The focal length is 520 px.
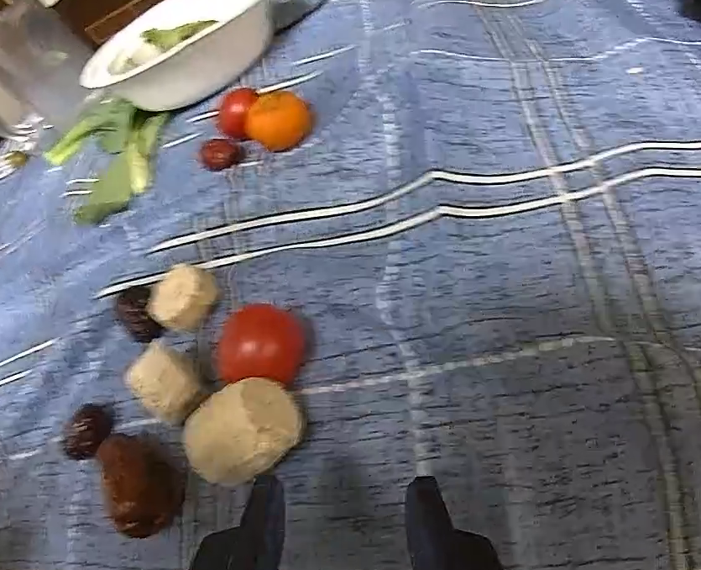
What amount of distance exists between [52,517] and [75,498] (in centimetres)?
2.0

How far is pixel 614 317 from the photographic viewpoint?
0.466 feet

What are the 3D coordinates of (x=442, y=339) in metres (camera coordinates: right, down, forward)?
(0.029, 0.017, 0.161)

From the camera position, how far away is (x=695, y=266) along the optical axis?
0.450 feet

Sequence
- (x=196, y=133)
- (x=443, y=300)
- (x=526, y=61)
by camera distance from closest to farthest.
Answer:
(x=443, y=300), (x=526, y=61), (x=196, y=133)

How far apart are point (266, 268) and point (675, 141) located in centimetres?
17.3

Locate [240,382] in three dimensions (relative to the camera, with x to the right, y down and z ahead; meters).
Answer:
(-0.034, 0.030, 0.155)

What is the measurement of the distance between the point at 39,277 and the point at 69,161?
0.519 feet

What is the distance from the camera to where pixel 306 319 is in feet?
0.623

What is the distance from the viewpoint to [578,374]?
0.128 meters

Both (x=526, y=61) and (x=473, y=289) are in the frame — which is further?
(x=526, y=61)

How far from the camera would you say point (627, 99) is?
0.185 meters

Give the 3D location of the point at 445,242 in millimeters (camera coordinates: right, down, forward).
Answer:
(33, -15, 180)

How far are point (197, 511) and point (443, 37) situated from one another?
232 millimetres

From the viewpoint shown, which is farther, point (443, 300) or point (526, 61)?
point (526, 61)

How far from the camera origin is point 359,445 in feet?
0.509

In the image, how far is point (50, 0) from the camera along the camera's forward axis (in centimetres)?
87.6

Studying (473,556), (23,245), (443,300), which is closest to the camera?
(473,556)

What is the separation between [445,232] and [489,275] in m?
0.024

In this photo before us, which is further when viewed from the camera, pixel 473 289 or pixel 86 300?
pixel 86 300

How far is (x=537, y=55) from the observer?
21.9 centimetres

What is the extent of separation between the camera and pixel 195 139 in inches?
12.15

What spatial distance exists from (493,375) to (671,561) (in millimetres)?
75
